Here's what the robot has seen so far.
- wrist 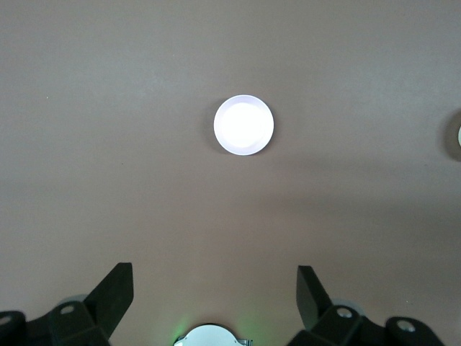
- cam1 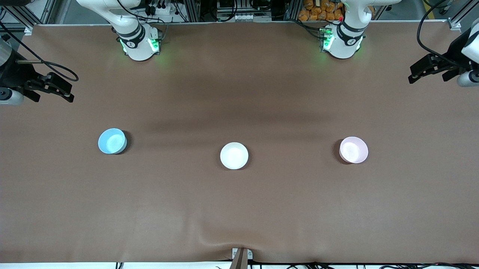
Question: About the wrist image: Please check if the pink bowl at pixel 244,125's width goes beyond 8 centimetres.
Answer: Yes

